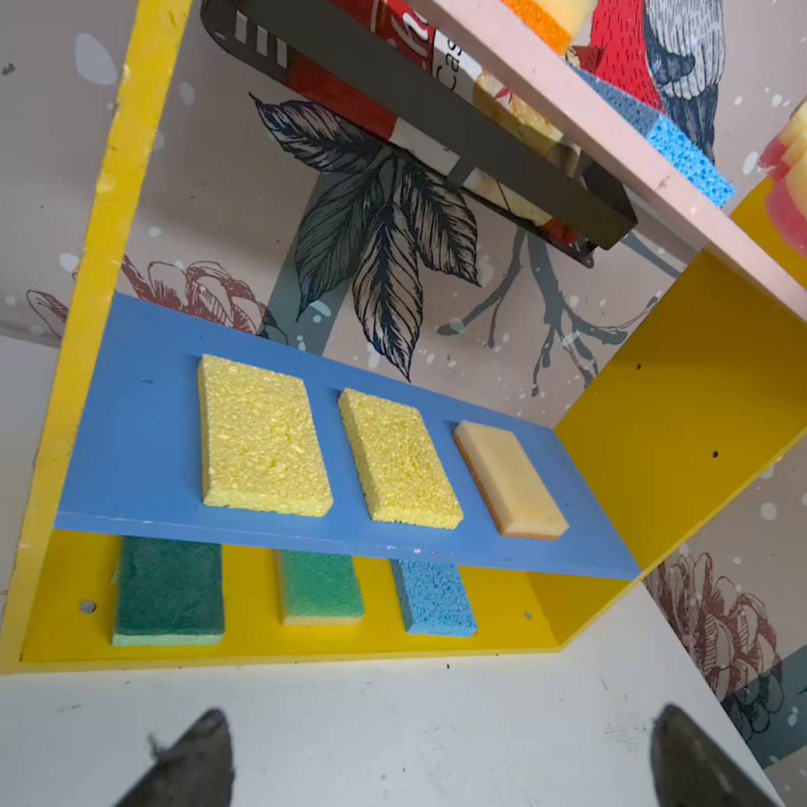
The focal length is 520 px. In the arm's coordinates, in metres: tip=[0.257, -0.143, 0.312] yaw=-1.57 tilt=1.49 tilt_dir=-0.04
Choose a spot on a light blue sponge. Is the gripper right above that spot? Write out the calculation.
Light blue sponge: pixel (687, 157)
Where the gripper would land: below the image
Gap right in the image ≈ 0.073 m
Gap up in the image ≈ 0.235 m
Image right, in the arm's axes = (cos(yaw), sin(yaw)) = (cos(-1.57), sin(-1.57)) = (0.001, -1.000)
Image up, in the arm's axes = (-sin(yaw), cos(yaw)) = (1.000, 0.001)
Move = gap right * image right + gap up * image up = 0.073 * (0.001, -1.000) + 0.235 * (1.000, 0.001) = (0.235, -0.073) m
Target = tip + move = (0.257, -0.143) + (0.235, -0.073) = (0.492, -0.216) m
Length of the move = sqrt(0.235^2 + (-0.073)^2) = 0.246 m
Lined up (within 0.02 m)? 0.246 >= 0.02, so no
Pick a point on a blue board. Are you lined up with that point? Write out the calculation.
Blue board: pixel (133, 490)
Where the gripper would land: below the image
Gap right in the image ≈ -0.099 m
Gap up in the image ≈ 0.170 m
Image right, in the arm's axes = (cos(yaw), sin(yaw)) = (cos(-1.57), sin(-1.57)) = (0.001, -1.000)
Image up, in the arm's axes = (-sin(yaw), cos(yaw)) = (1.000, 0.001)
Move = gap right * image right + gap up * image up = -0.099 * (0.001, -1.000) + 0.170 * (1.000, 0.001) = (0.170, 0.099) m
Target = tip + move = (0.257, -0.143) + (0.170, 0.099) = (0.427, -0.044) m
Length of the move = sqrt(0.170^2 + 0.099^2) = 0.197 m
Lined up (within 0.02 m)? 0.197 >= 0.02, so no
